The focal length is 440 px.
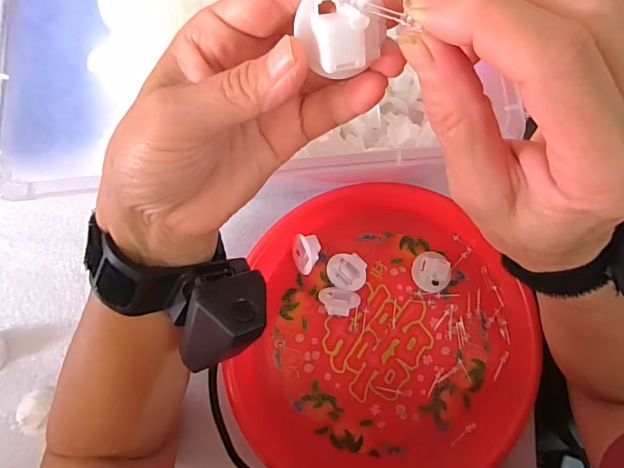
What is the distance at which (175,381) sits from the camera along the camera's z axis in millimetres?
307

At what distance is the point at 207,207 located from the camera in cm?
20.0

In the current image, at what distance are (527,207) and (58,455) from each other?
0.312m

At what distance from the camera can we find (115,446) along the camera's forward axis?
30.3 centimetres

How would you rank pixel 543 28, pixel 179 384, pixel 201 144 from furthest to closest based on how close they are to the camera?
pixel 179 384 → pixel 201 144 → pixel 543 28

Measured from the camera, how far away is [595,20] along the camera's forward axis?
10.1 cm

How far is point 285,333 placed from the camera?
375 millimetres

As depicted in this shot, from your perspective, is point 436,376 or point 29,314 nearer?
point 436,376

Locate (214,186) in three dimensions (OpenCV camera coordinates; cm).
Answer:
(-4.2, -2.2, 19.9)

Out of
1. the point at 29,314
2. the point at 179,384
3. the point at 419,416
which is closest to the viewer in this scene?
the point at 179,384

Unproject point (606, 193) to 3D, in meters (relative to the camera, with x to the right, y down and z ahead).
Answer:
(0.082, -0.011, 0.112)

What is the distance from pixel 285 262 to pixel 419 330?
125 millimetres

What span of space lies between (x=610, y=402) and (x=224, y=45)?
12.90 inches

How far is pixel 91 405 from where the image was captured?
29.3 cm

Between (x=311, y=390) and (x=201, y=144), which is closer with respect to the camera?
(x=201, y=144)

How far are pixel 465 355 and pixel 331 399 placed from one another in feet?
0.373

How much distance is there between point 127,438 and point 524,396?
0.277 m

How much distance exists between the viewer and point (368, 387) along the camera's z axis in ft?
1.190

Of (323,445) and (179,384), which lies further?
(323,445)

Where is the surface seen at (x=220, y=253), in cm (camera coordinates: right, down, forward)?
(-4.8, 1.0, 24.7)

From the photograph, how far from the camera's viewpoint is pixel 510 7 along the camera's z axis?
0.334ft

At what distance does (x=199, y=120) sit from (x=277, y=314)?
0.790 feet

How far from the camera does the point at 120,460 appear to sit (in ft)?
1.018
